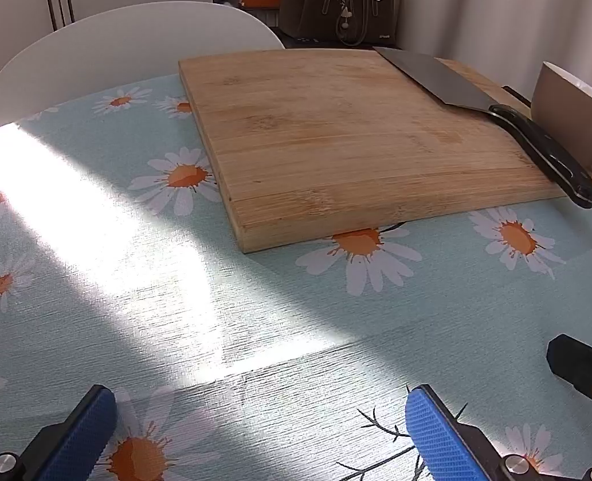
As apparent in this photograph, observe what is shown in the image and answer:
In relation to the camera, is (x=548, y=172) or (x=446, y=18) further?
(x=446, y=18)

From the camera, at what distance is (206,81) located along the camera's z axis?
9.98 inches

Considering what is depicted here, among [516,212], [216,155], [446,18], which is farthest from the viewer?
[446,18]

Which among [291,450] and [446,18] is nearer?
[291,450]

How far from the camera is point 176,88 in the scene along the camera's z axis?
28.6cm

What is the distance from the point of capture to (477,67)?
678 millimetres

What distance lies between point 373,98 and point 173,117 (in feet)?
0.49

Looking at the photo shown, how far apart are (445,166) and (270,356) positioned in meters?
0.15

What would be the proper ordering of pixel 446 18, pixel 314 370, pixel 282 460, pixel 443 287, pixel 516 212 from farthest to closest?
pixel 446 18
pixel 516 212
pixel 443 287
pixel 314 370
pixel 282 460

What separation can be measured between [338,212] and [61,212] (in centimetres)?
14.9

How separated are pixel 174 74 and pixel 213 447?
0.34 metres

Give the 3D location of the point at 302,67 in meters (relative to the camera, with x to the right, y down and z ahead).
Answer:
(0.009, -0.154, 0.287)

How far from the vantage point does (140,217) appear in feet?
0.54

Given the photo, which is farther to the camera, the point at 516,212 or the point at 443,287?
the point at 516,212

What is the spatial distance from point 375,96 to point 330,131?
8.0cm

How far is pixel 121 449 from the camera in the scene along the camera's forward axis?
0.295ft

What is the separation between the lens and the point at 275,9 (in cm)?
86.5

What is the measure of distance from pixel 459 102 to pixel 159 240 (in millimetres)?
251

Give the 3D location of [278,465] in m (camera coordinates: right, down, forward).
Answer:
(-0.004, 0.069, 0.094)

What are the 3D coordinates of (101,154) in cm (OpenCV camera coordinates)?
(-12.8, -6.2, 20.7)

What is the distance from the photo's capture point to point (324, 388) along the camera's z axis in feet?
0.37

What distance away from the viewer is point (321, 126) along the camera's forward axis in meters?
0.21

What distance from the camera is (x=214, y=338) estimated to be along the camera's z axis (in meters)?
0.12
